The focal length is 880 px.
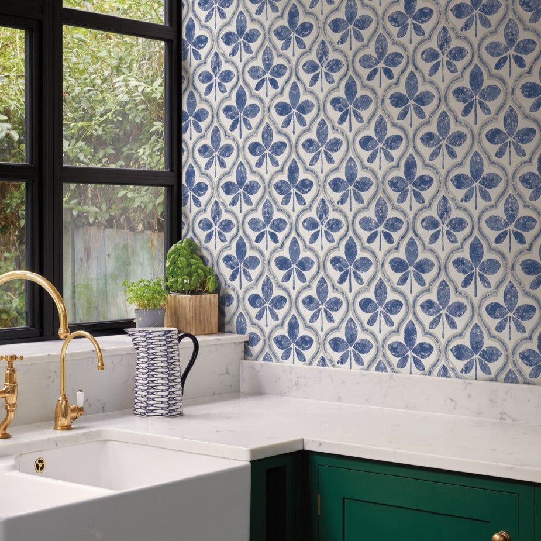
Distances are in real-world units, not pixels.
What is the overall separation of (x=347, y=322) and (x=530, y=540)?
3.34ft

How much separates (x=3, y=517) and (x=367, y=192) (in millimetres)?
1517

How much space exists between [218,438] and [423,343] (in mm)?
744

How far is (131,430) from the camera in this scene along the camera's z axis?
235 cm

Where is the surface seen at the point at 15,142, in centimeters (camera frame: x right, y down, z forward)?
(-81, -40, 279)

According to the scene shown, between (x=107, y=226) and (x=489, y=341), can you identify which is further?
(x=107, y=226)

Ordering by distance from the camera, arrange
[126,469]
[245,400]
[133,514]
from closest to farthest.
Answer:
[133,514]
[126,469]
[245,400]

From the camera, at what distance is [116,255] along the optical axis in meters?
3.04

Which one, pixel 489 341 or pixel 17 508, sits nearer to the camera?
pixel 17 508

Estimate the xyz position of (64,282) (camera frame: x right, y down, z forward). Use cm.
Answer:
(-68, 4, 290)

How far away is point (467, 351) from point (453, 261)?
10.4 inches

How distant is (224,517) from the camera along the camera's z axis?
6.83ft

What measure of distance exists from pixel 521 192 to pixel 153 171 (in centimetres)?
131

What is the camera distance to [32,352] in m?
2.49

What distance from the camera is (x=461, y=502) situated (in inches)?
79.1

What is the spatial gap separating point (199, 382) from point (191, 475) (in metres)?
0.86

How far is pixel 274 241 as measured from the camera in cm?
296

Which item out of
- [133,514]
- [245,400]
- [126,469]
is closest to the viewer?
[133,514]

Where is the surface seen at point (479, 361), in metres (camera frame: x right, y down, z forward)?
(0.60, 0.26, 2.54)

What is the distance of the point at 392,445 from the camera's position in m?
2.14

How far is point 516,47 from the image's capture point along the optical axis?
246 cm

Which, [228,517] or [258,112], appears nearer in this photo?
[228,517]

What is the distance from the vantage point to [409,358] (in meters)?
2.66
